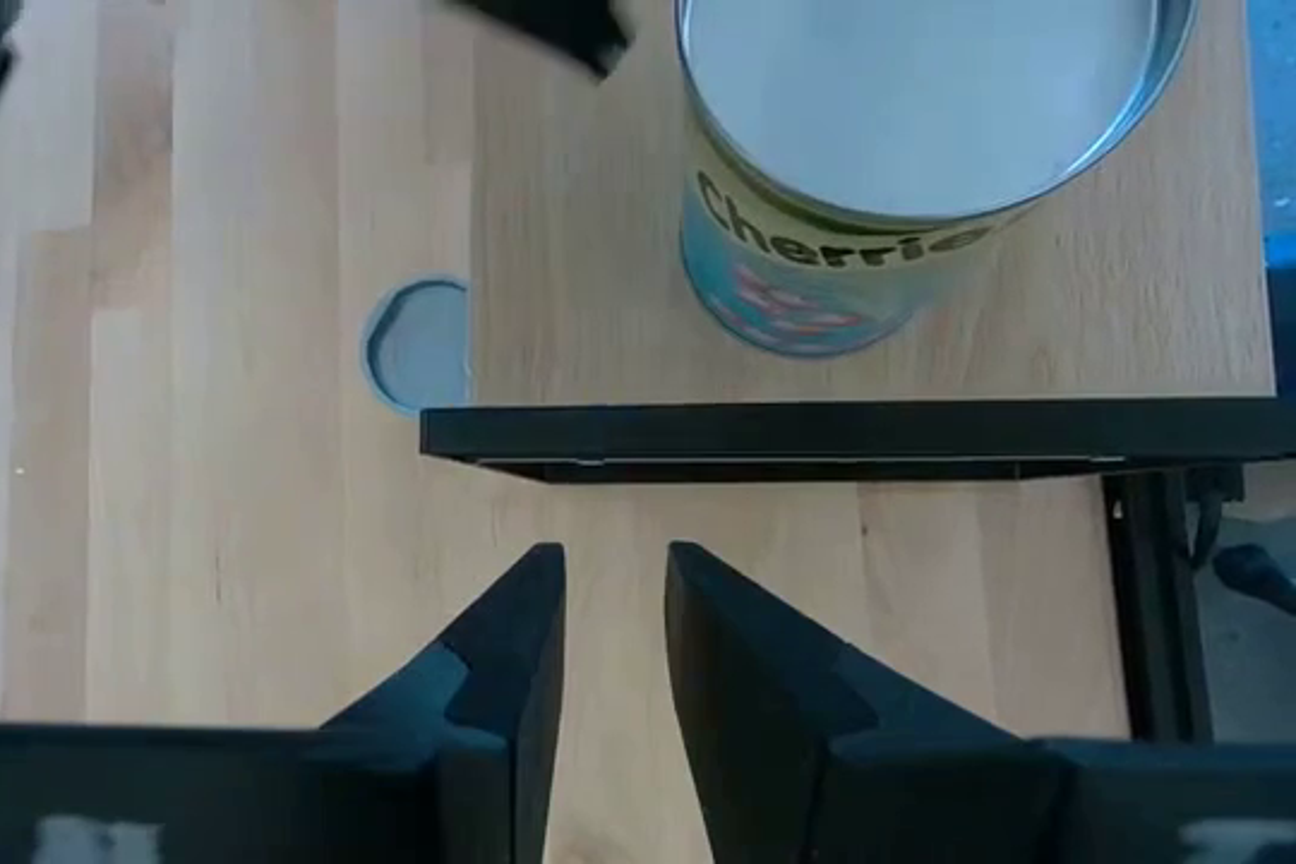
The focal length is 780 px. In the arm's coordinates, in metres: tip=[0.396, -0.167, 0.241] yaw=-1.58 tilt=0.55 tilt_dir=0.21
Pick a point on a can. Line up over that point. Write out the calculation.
Can: at (884, 133)
Going straight down, the gripper lands at: (634, 582)
Error right in the picture ≈ 0.042 m
Error up in the picture ≈ 0.064 m
Picture right, in the arm's axes = (cos(yaw), sin(yaw)) = (cos(-1.58), sin(-1.58)) = (-0.009, -1.000)
Picture up, in the arm's axes = (-sin(yaw), cos(yaw)) = (1.000, -0.009)
Move = error right * picture right + error up * picture up = 0.042 * (-0.009, -1.000) + 0.064 * (1.000, -0.009) = (0.064, -0.043) m
Goal = tip + move = (0.396, -0.167) + (0.064, -0.043) = (0.460, -0.210) m
Length of the move = sqrt(0.064^2 + (-0.043)^2) = 0.077 m
Already lined up (within 0.02 m)? 0.077 >= 0.02, so no
